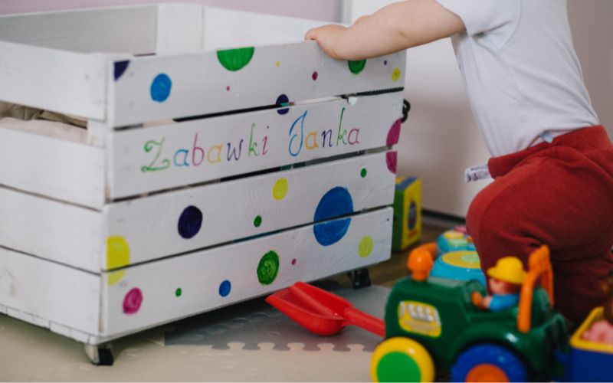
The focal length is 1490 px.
distance pixel column 301, row 143 to the red plastic shovel at column 322, row 309: 0.26 m
depth at pixel column 301, row 143: 2.27 m
depth reading for the red plastic shovel: 2.27 m
pixel column 138, row 184 depth from viewpoint: 2.04 m
distance camera to pixel column 587, row 30: 2.68 m
